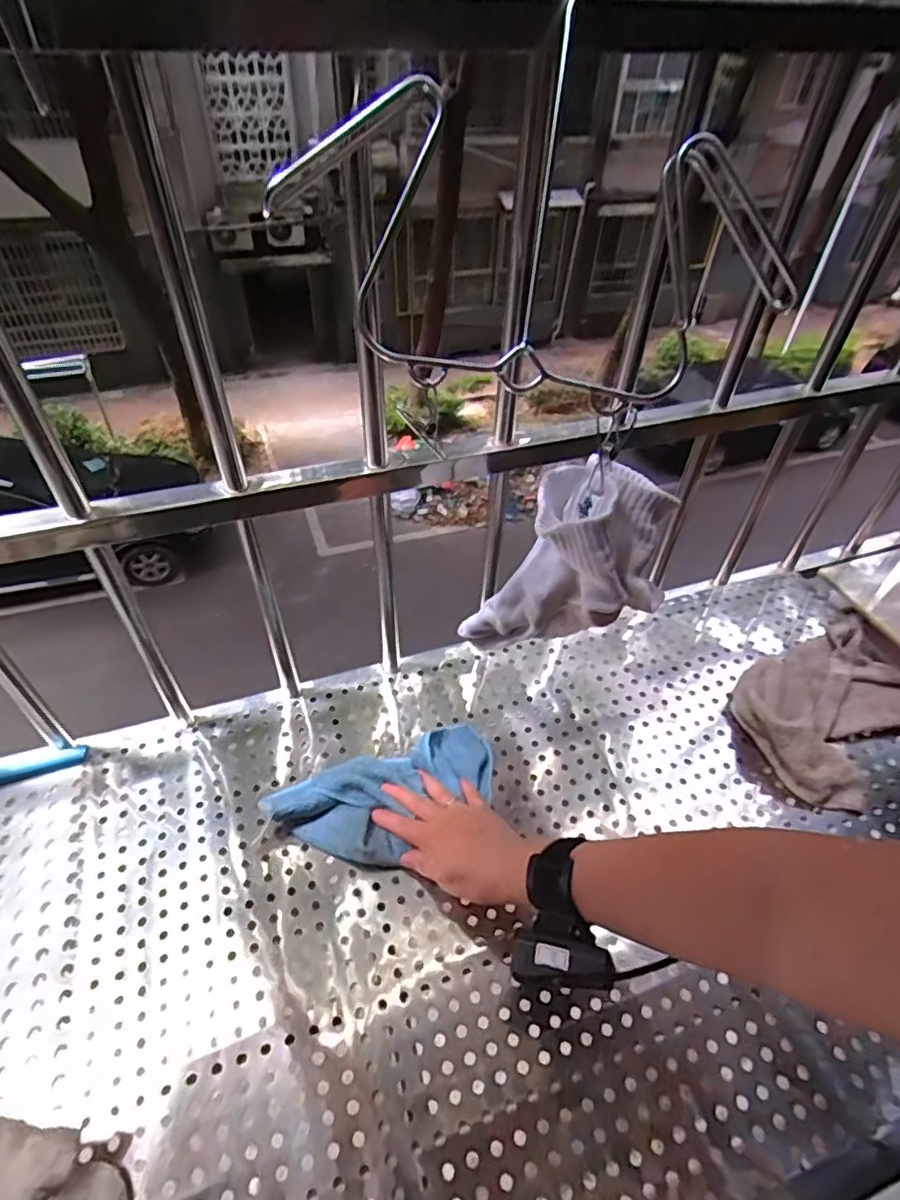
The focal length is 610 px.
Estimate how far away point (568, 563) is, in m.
0.444
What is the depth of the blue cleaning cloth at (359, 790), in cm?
59.4
